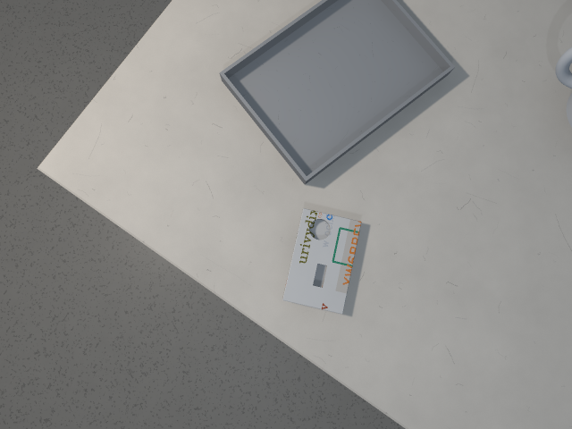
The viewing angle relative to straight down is 8 deg.
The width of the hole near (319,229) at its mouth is 1.8 cm.
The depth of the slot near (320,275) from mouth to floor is 0.6 cm.
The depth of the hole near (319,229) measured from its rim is 0.5 cm.
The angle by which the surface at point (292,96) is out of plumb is 90 deg.
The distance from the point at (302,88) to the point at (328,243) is 14.6 cm.
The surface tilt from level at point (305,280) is 0 deg.
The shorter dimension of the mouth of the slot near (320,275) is 0.9 cm.
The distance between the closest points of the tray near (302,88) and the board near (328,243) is 2.3 cm.
